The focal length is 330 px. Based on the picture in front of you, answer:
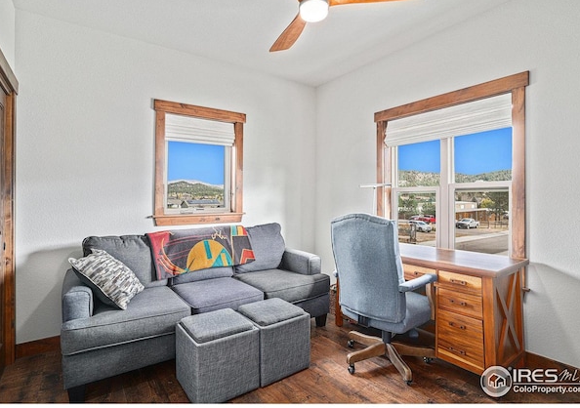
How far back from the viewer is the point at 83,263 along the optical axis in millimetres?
2252

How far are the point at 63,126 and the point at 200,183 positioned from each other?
1.33 metres

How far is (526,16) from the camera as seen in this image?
2415mm

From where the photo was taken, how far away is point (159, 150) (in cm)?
321

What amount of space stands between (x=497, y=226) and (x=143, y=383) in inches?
114

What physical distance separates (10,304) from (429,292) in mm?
3162

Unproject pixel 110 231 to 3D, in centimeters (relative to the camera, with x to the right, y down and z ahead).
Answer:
(-162, 25, 297)

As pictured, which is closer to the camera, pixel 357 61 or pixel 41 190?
pixel 41 190

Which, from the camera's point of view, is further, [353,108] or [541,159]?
[353,108]

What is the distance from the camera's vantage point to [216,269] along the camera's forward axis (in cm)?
311

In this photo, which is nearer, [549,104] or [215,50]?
[549,104]

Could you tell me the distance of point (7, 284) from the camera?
8.09 feet

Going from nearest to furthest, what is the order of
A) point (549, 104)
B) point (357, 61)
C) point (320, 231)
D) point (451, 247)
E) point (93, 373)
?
point (93, 373) < point (549, 104) < point (451, 247) < point (357, 61) < point (320, 231)

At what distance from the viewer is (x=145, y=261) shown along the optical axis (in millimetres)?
2760

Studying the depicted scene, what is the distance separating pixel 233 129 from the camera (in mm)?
3721

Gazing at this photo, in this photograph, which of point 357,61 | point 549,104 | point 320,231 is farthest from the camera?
point 320,231

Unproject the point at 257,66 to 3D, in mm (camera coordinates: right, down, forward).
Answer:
(-369, -1548, 3744)

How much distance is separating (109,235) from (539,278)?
3.45m

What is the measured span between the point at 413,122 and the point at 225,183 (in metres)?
2.10

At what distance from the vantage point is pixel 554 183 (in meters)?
2.29

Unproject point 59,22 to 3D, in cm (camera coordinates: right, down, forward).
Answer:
(-192, -150, 275)

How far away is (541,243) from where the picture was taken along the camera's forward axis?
7.70ft

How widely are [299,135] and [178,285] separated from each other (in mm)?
2393
